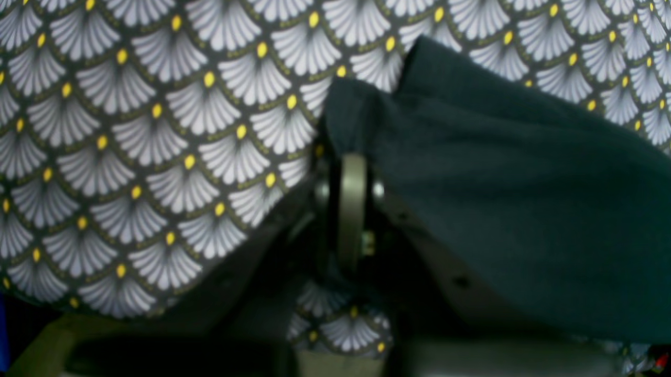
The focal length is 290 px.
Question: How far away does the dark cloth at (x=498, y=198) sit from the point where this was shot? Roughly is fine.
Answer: approx. 14 cm

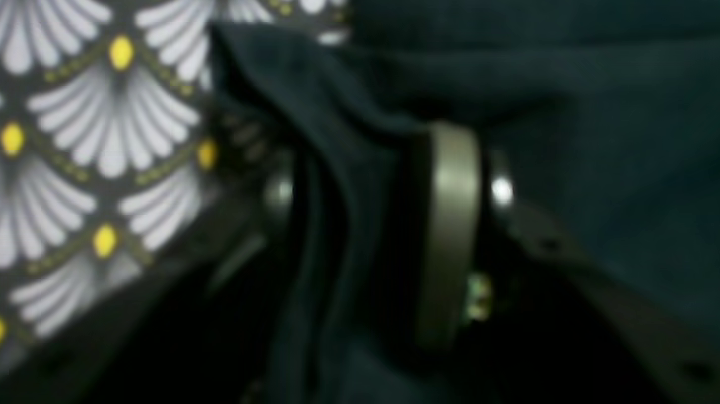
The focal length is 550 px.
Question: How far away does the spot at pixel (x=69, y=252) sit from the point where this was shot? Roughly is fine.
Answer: approx. 12 cm

